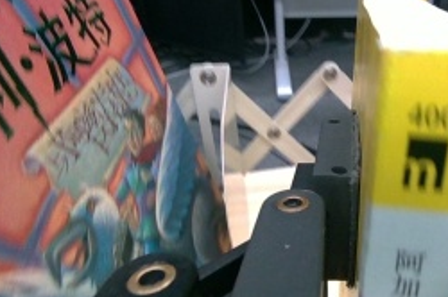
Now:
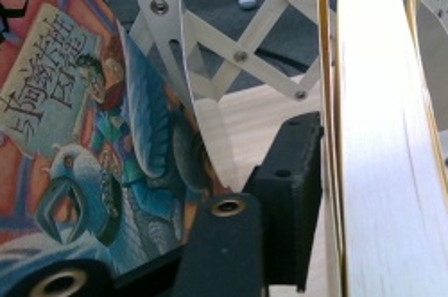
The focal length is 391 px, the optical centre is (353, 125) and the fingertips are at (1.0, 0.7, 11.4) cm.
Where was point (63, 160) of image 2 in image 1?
[87, 202]
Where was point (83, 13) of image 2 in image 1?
[140, 72]
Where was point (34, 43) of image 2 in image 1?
[92, 90]
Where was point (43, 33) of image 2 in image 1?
[102, 82]
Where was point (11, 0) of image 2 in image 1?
[84, 50]
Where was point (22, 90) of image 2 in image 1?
[69, 128]
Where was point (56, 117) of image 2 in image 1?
[92, 159]
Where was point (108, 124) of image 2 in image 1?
[137, 176]
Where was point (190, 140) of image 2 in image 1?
[211, 210]
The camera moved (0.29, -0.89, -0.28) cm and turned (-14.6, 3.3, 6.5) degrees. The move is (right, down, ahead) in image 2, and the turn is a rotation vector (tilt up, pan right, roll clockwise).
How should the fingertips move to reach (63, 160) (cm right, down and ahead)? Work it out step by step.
Match in image 1: (87, 202)
Lens distortion: small
Without the rotation = (87, 202) rotated by (14.6, -3.3, -6.5) degrees = (66, 134)
Parallax in y = 134 − 160 = -26 px
Pixels from centre = 134 − 125 = 9 px
Depth = (focal length × move down − pixels from centre × move ahead) ÷ parallax = (391 × (-0.89) − 9 × (-0.28)) ÷ (-26) = (-347.99 − (-2.52)) ÷ (-26) = -345.47 ÷ (-26) = 13.3 cm
Right of the camera = (x − centre x) × depth ÷ focal length = (63 − 353) × 13.3 ÷ 391 = -9.9 cm
Down from the camera = (y − centre y) × depth ÷ focal length = (160 − 125) × 13.3 ÷ 391 = 1.2 cm
Offset = (right, down, depth) − fingertips = (-9.9, 1.2, 13.3) − (1.0, 0.7, 11.4) = (-10.9, 0.5, 1.9) cm
Is that point where the fingertips would close? no
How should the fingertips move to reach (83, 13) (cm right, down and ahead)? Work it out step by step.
Match in image 1: (140, 72)
Lens distortion: small
Without the rotation = (140, 72) rotated by (14.6, -3.3, -6.5) degrees = (84, -10)
Parallax in y = -10 − 13 = -23 px
Pixels from centre = -10 − 125 = -135 px
Depth = (focal length × move down − pixels from centre × move ahead) ÷ parallax = (391 × (-0.89) − (-135) × (-0.28)) ÷ (-23) = (-347.99 − 37.8) ÷ (-23) = -385.79 ÷ (-23) = 16.8 cm
Right of the camera ≈ -11.8 cm
Down from the camera ≈ -4.9 cm
Offset = (right, down, depth) − fingertips = (-11.8, -4.9, 16.8) − (1.0, 0.7, 11.4) = (-12.8, -5.6, 5.4) cm
Is that point where the fingertips would close? no
